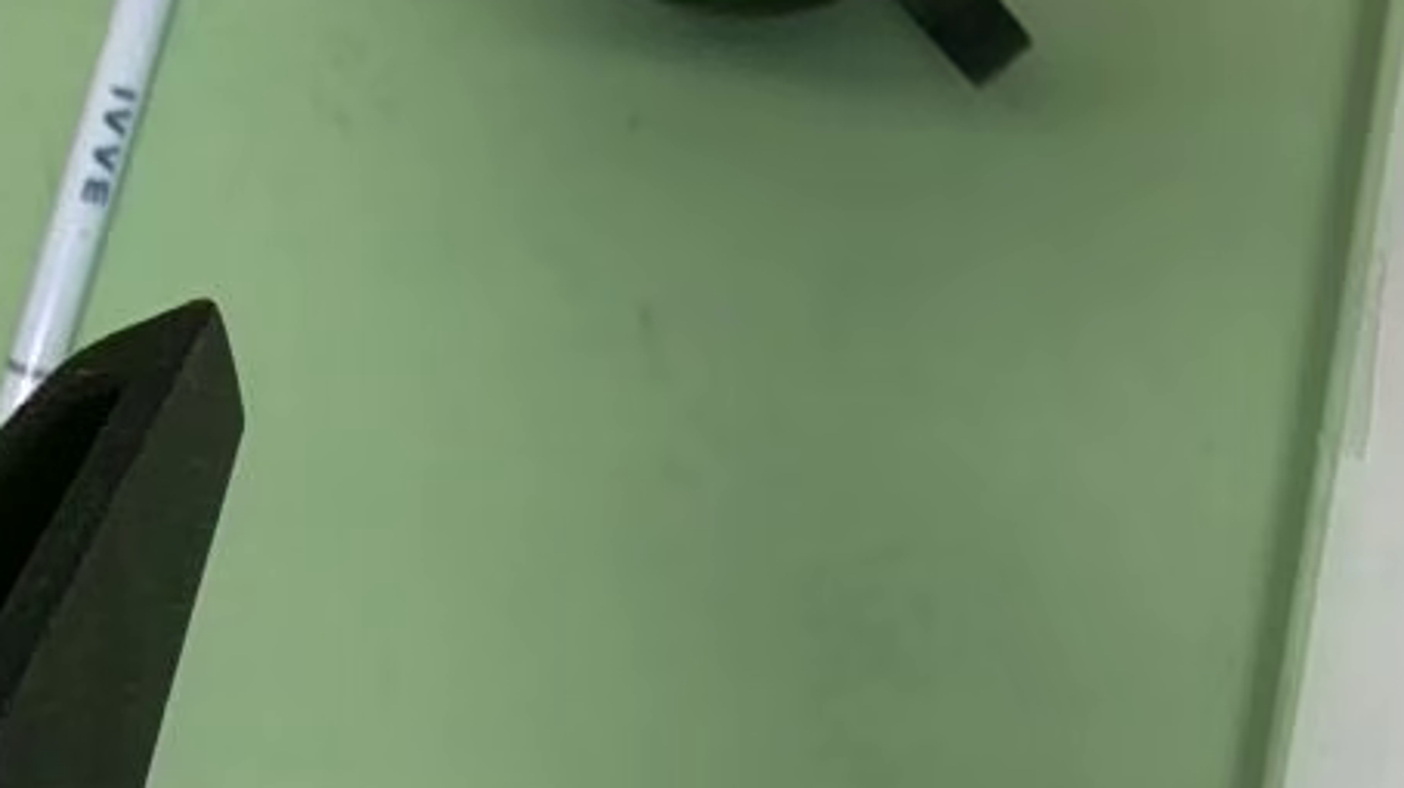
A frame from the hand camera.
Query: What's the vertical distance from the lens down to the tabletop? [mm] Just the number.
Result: 310
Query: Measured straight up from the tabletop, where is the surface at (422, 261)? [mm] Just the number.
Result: 0
